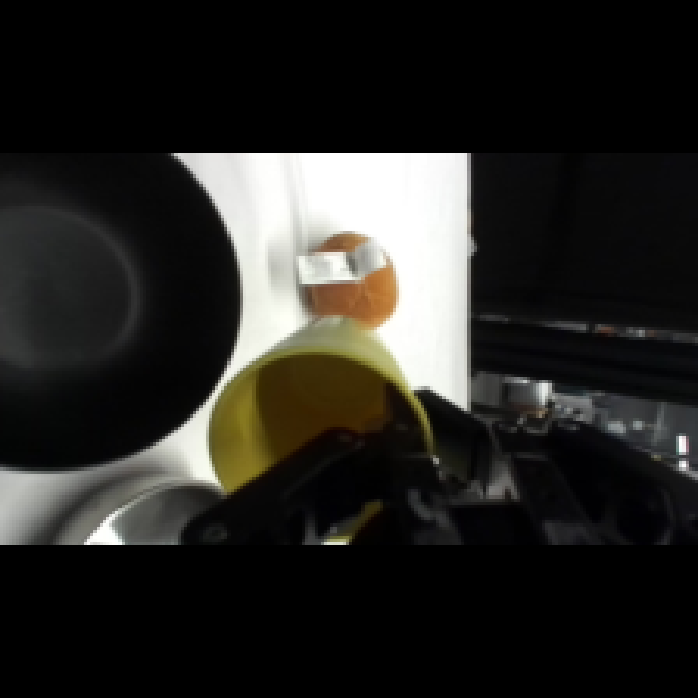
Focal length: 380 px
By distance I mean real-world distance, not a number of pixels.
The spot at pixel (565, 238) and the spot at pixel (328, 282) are 96.7 centimeters apart.
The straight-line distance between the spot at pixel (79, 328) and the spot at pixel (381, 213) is 36.5 centimeters.
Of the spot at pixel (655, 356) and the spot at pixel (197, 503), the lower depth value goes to the spot at pixel (197, 503).
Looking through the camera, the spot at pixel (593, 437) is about 11.4 centimeters away.
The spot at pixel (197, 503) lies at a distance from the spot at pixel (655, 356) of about 133.7 centimeters.
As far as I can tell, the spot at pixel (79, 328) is 23.3 centimeters from the camera.
